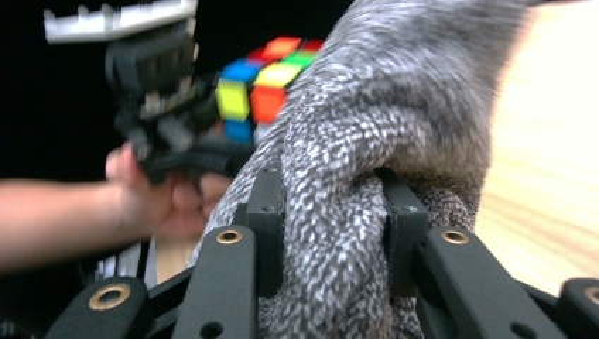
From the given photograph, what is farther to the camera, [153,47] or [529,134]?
[529,134]

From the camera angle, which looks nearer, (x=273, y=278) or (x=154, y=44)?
(x=273, y=278)

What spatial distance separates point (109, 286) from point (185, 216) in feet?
0.634

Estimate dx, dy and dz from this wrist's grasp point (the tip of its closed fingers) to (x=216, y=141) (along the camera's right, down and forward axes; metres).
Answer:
(-0.049, -0.020, 0.039)

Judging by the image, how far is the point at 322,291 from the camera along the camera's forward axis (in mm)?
64

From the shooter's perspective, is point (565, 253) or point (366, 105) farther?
point (565, 253)

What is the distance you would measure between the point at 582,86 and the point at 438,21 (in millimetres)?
276

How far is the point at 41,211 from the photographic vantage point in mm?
276

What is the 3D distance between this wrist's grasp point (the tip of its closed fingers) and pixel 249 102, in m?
0.048

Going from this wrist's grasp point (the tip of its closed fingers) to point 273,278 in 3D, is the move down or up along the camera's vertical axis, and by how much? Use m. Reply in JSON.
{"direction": "down", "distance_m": 0.019}

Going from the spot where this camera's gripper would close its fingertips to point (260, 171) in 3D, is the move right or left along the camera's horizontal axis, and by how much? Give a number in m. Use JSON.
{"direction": "left", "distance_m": 0.020}

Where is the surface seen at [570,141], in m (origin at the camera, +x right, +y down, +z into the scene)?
(0.199, -0.020, 0.223)

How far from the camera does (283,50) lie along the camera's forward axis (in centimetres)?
15.2

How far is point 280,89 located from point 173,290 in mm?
80

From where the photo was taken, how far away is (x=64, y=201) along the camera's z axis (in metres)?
0.275

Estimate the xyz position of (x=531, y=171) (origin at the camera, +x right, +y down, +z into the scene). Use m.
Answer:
(0.165, 0.002, 0.216)

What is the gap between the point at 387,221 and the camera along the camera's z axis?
0.075m

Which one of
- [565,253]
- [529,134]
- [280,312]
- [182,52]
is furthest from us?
[529,134]

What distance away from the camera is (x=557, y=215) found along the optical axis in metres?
0.184

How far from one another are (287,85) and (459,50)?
0.060m

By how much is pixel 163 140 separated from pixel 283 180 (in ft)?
0.421

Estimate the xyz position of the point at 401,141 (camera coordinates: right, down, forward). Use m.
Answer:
(0.028, -0.007, 0.082)

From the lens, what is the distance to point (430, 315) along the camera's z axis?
0.064 meters

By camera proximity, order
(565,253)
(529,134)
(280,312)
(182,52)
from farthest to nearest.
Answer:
(529,134), (182,52), (565,253), (280,312)

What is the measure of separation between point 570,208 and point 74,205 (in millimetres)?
374

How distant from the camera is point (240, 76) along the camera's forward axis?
127mm

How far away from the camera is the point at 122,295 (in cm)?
5.6
